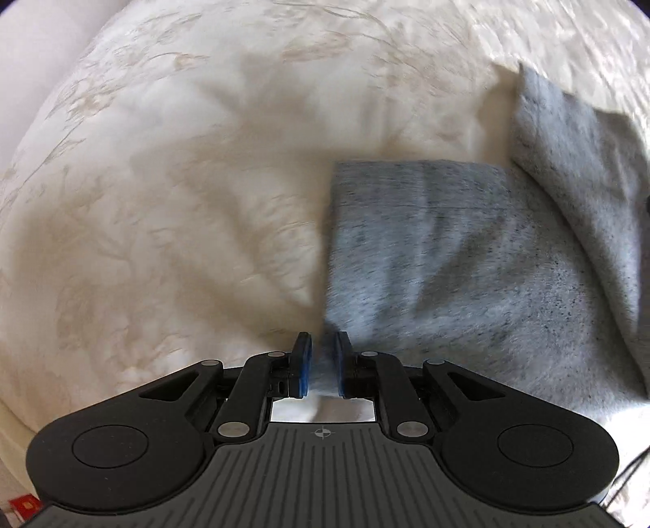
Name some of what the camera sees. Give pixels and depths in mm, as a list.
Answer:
- cream patterned bedspread (162, 182): 185 mm

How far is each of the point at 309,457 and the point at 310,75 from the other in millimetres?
222

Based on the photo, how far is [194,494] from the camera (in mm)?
41

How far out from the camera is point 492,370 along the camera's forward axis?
0.439 ft

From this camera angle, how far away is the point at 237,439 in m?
0.057

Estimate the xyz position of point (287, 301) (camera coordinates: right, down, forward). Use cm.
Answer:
(-1.9, 1.5, 15.7)

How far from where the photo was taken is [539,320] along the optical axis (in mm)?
133

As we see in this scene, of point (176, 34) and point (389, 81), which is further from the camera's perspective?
point (176, 34)

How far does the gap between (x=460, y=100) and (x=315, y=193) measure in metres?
0.119

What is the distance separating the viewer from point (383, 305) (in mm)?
148

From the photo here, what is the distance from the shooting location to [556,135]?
14.2 cm

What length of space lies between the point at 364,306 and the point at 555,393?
0.404ft

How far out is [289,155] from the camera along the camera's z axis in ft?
0.568

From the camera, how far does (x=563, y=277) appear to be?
0.439 feet

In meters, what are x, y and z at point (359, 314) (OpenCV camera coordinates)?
(0.018, 0.021, 0.149)

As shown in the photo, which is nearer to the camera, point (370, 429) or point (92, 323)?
point (370, 429)

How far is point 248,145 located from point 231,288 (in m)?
0.093

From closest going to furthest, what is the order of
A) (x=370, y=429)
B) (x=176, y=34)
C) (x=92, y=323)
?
(x=370, y=429)
(x=92, y=323)
(x=176, y=34)
